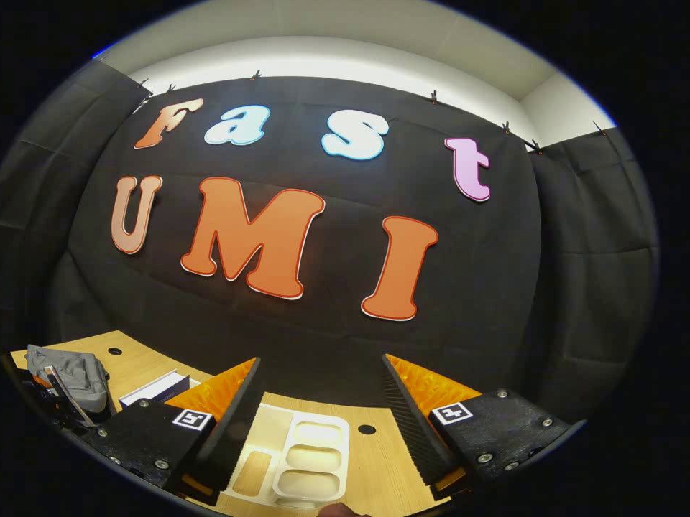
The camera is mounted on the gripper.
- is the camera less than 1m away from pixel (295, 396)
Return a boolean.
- true
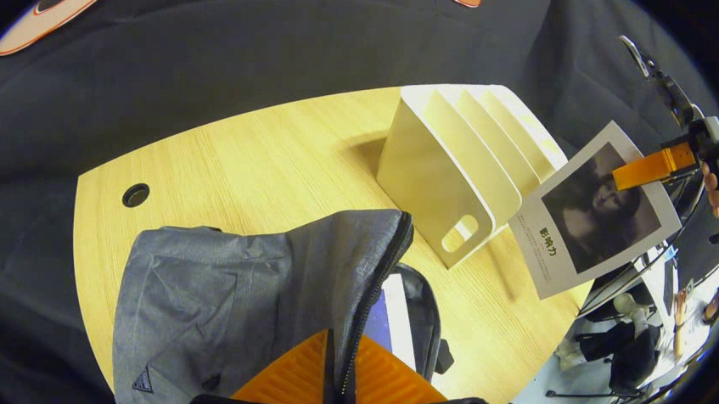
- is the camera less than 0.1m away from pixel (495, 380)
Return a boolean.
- false
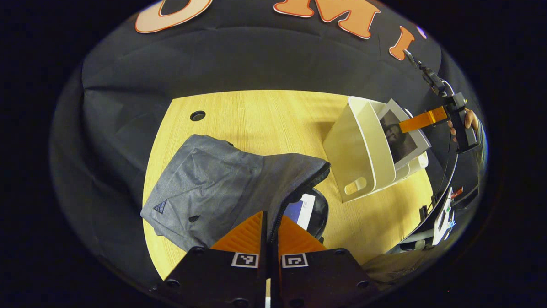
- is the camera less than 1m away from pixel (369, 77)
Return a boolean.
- true
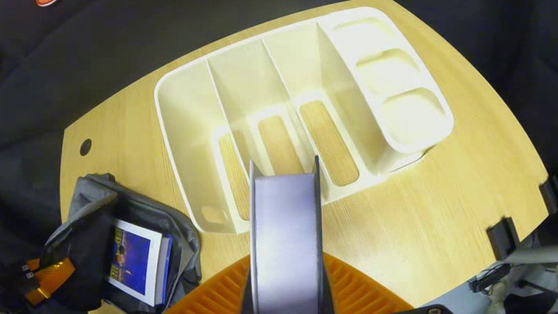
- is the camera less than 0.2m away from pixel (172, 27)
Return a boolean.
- false
